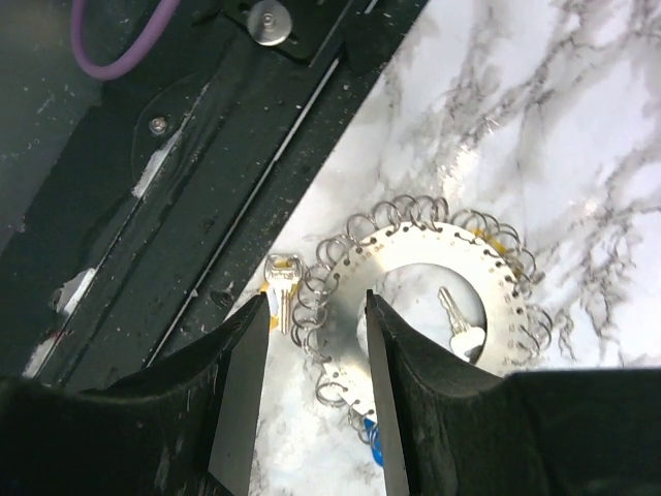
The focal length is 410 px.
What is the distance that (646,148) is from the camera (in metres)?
0.272

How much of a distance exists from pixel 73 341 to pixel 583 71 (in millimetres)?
396

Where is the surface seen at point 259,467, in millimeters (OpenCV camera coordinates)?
(-52, 152, 282)

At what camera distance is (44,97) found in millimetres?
273

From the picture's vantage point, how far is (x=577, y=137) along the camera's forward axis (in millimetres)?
273

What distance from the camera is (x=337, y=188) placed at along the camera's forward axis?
275 millimetres

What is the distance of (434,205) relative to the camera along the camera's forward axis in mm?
274

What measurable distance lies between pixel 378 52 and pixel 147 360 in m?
0.268

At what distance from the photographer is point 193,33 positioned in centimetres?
26.9

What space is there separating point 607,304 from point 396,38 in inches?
9.19

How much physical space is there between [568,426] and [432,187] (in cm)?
25.5

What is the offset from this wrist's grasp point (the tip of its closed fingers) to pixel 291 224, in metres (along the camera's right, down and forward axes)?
(-0.022, -0.037, 0.127)

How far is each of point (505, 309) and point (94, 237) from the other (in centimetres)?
28.4

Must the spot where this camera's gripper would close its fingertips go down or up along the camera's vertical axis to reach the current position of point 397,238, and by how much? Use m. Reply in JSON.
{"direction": "up", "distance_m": 0.028}

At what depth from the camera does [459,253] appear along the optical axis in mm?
274

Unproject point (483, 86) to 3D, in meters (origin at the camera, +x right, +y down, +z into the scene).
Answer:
(0.102, -0.111, 0.272)

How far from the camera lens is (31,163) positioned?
274 mm

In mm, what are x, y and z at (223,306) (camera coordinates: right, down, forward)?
(-76, 39, 282)

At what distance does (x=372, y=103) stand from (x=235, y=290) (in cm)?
15.8

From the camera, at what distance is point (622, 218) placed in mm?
274

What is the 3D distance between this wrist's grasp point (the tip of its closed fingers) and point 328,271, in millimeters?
128

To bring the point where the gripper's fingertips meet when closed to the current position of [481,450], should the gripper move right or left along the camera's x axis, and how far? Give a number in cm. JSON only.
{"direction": "right", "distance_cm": 2.3}
